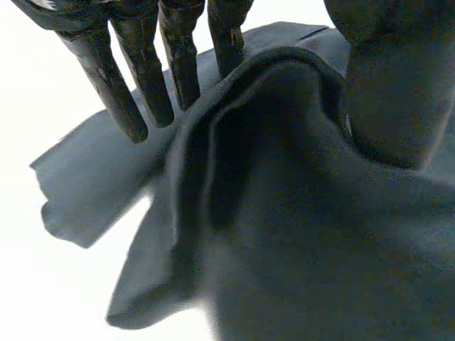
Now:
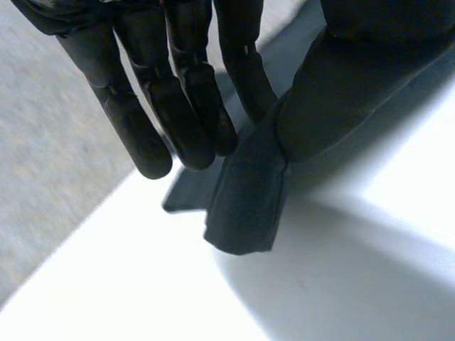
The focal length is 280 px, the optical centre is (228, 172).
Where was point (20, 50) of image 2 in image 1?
out of view
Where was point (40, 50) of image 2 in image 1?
out of view
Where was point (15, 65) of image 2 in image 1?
out of view
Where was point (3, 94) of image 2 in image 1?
out of view
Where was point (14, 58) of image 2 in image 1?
out of view
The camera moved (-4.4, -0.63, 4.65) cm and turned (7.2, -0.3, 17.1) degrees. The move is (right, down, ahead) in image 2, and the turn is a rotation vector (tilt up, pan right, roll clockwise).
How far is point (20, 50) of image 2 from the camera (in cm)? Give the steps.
Same point in image 1: out of view, so can't triangulate
Depth ≈ 48.3 cm
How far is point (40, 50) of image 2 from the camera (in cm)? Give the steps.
Same point in image 1: out of view, so can't triangulate
Depth ≈ 49.5 cm
